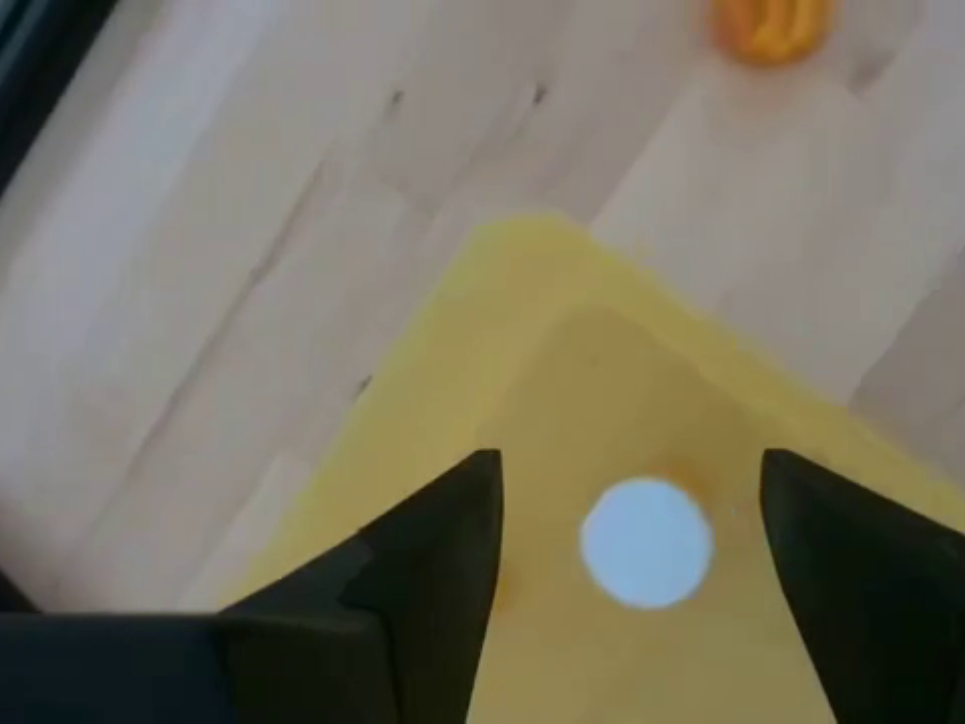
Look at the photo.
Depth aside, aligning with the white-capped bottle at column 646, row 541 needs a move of 0.004m right and 0.024m down.
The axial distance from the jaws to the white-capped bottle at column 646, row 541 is 0.017m.
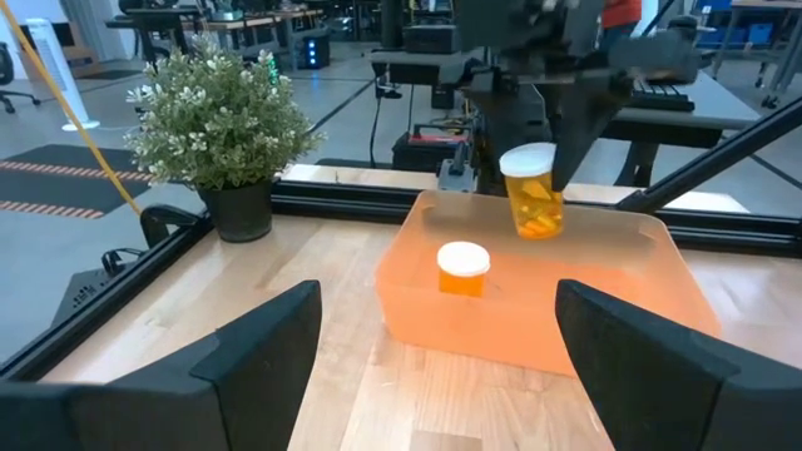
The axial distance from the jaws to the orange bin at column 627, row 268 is 0.294m.
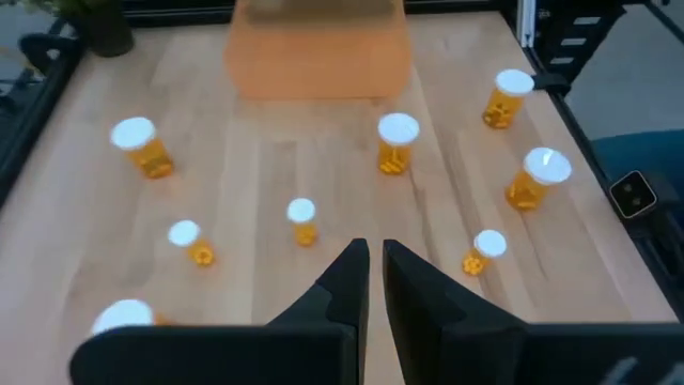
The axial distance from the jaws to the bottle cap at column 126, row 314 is 0.129m.
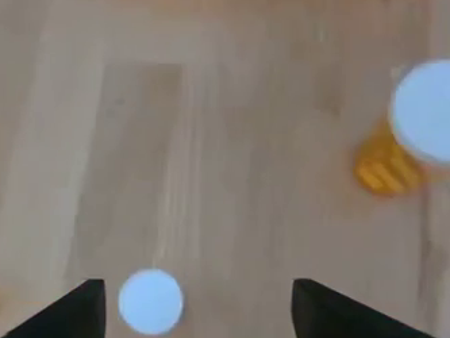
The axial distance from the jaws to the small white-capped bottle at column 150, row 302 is 0.056m.
